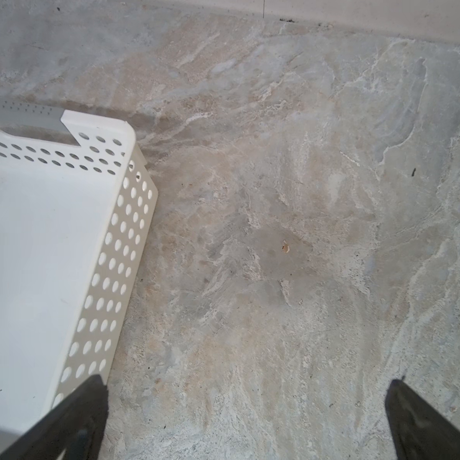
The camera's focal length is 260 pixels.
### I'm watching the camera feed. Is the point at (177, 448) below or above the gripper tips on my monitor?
In the picture, the point at (177, 448) is below the gripper tips.

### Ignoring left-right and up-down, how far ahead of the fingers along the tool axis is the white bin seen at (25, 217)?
Estimated 0.191 m.

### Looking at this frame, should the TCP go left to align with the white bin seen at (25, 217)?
Yep.

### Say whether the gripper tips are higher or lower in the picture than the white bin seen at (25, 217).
The gripper tips are lower in the picture.

